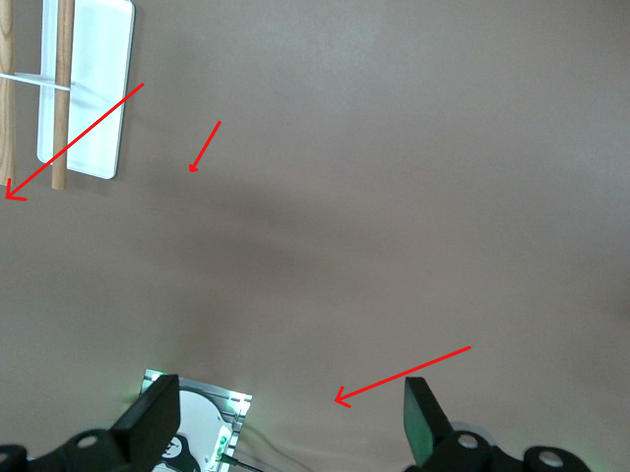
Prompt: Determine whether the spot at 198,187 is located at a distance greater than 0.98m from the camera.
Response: No.

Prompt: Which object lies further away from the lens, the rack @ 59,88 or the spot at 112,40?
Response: spot at 112,40

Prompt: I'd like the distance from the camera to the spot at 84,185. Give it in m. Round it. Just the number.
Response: 0.56

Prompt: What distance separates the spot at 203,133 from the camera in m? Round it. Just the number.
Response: 0.54

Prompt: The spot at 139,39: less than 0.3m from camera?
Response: No.

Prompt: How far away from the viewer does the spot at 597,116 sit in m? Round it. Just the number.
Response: 0.55

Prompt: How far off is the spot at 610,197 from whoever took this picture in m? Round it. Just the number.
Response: 0.60

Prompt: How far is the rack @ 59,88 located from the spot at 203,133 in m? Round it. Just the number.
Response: 0.18

